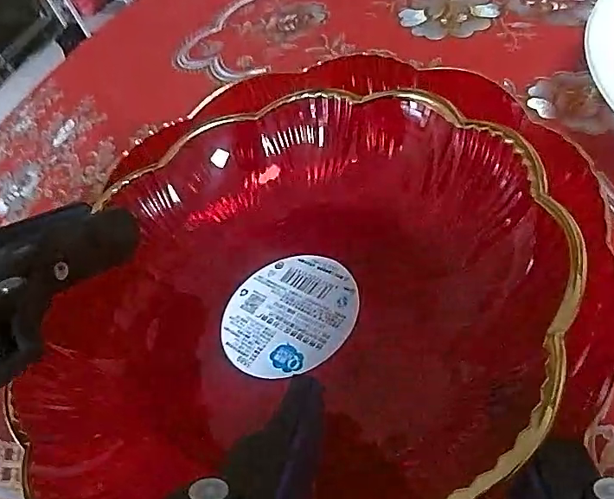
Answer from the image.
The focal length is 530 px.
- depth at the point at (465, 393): 0.123 m
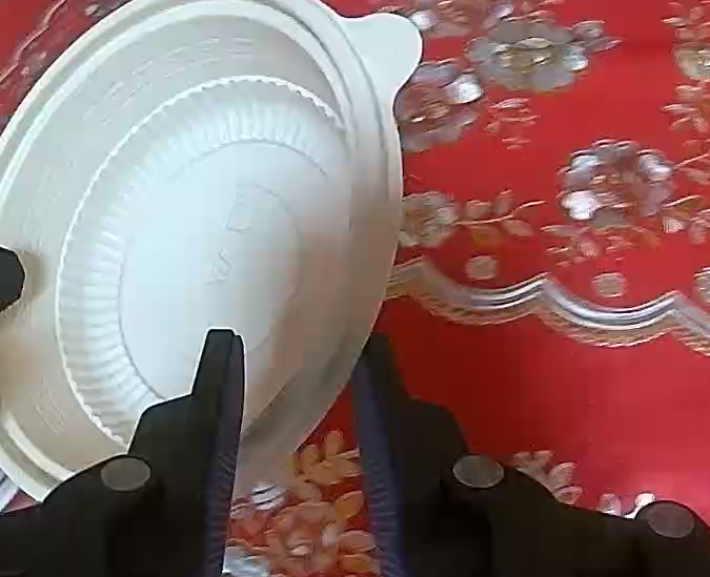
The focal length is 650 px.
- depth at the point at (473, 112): 0.289 m
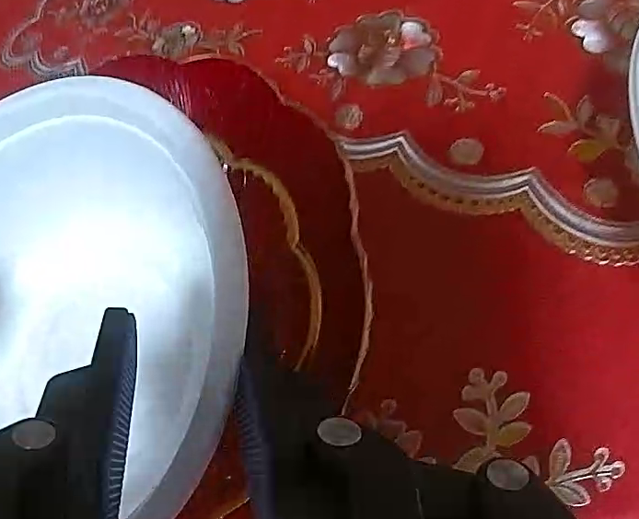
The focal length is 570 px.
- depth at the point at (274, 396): 0.095 m
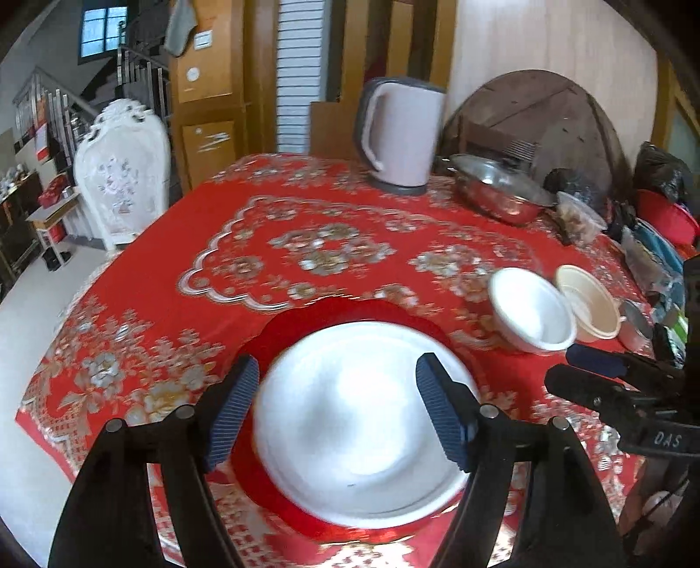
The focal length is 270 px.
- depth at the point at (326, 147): 1.033 m
